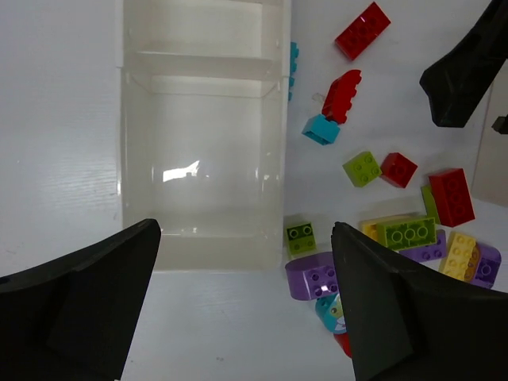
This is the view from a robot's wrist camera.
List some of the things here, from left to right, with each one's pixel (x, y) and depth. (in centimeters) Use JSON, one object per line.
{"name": "white plastic bin", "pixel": [205, 82], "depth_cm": 35.1}
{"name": "blue toy block", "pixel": [294, 51], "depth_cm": 33.5}
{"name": "green toy block", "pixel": [300, 239], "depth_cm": 36.2}
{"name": "purple toy block", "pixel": [313, 276], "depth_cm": 30.7}
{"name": "blue toy block", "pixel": [324, 132], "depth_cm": 34.4}
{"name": "blue toy block", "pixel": [329, 309], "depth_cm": 36.2}
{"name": "red toy block", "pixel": [340, 94], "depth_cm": 34.3}
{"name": "green toy block", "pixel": [363, 168], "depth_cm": 36.6}
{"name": "red toy block", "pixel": [364, 30], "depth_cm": 35.2}
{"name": "red toy block", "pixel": [397, 170], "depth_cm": 37.4}
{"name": "green toy block", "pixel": [397, 235], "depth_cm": 36.0}
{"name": "green toy block", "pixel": [429, 202], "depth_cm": 38.8}
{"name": "purple toy block", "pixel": [436, 251], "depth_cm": 38.4}
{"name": "red toy block", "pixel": [450, 190], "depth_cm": 36.1}
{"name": "yellow toy block", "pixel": [460, 248], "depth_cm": 40.2}
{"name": "purple toy block", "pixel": [487, 269], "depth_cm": 39.9}

